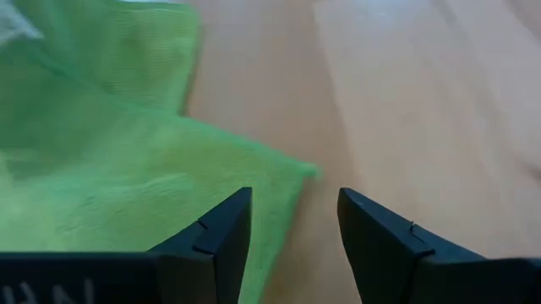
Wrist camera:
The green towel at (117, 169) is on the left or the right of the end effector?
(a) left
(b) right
(a)
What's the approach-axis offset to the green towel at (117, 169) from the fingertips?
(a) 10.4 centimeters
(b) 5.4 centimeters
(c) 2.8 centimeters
(b)
